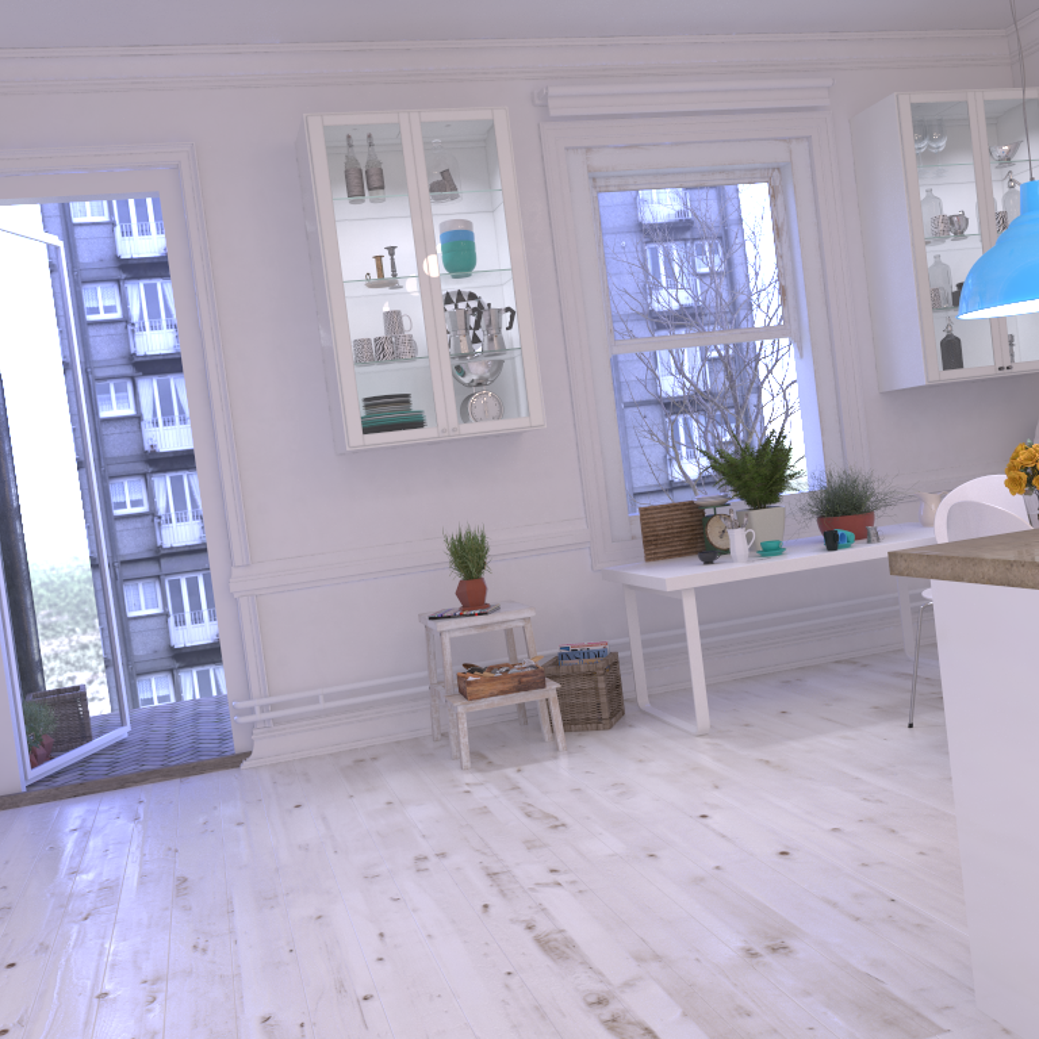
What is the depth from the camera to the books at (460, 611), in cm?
477.3
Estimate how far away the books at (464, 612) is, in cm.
477.3
